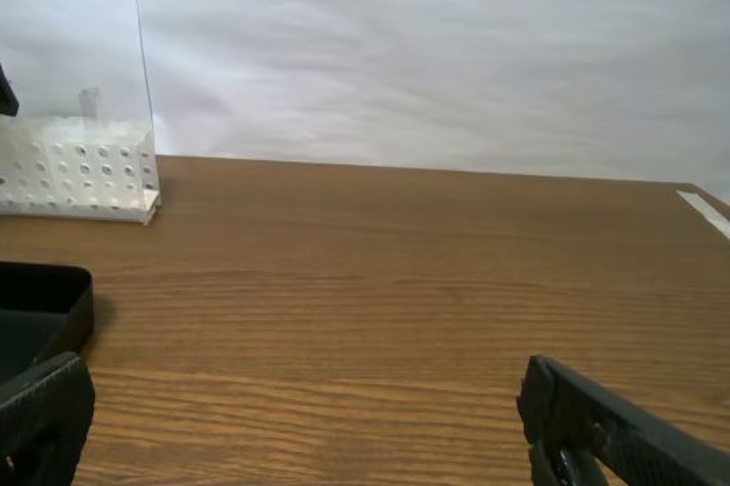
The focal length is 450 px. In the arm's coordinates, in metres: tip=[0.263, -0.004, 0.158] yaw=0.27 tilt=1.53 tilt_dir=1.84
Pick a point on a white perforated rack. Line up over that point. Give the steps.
White perforated rack: pixel (52, 166)
Where the gripper would land: below the picture
Gap right in the picture: about -0.258 m
Gap up in the picture: about 0.350 m
Picture right, in the arm's axes = (cos(yaw), sin(yaw)) = (cos(0.27), sin(0.27)) = (0.964, 0.267)
Picture up, in the arm's axes = (-sin(yaw), cos(yaw)) = (-0.267, 0.964)
Move = gap right * picture right + gap up * picture up = -0.258 * (0.964, 0.267) + 0.350 * (-0.267, 0.964) = (-0.342, 0.269) m
Goal = tip + move = (0.263, -0.004) + (-0.342, 0.269) = (-0.079, 0.265) m
Length of the move = sqrt((-0.342)^2 + 0.269^2) = 0.435 m
Lined up already (within 0.02 m)? 0.435 >= 0.02, so no
